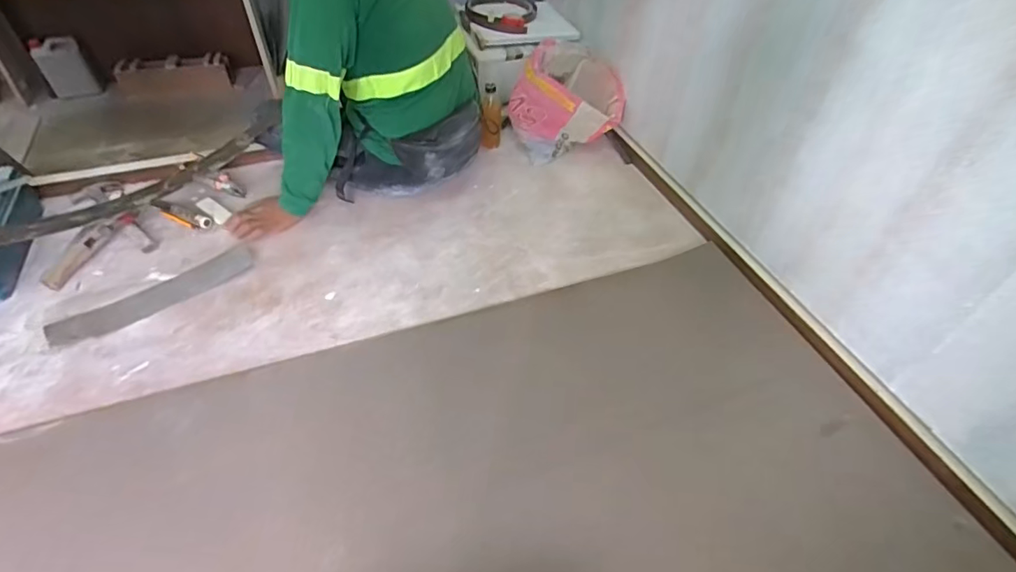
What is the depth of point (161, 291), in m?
1.022
